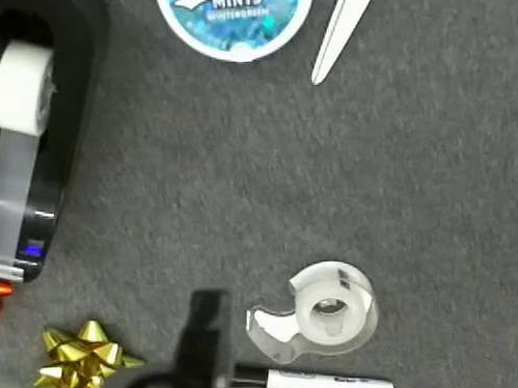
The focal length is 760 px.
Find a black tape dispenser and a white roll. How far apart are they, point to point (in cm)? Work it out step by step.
Black tape dispenser: pixel (30, 8), depth ~ 33.8 cm
White roll: pixel (21, 93), depth ~ 35.1 cm
Gap in the image plane ~ 3.6 cm
Depth gap = 35.1 - 33.8 = 1.3 cm
Distance = sqrt(gap in the image plane**2 + depth gap**2) = sqrt(3.6**2 + 1.3**2) = 3.8 cm
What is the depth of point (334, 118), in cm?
42.9
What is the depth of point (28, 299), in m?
0.49
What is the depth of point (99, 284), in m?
0.48
